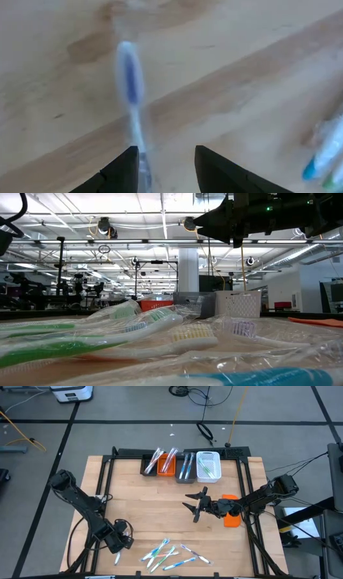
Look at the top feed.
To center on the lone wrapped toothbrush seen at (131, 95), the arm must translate left.
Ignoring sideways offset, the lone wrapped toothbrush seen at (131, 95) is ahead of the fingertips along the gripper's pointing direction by 18 mm.
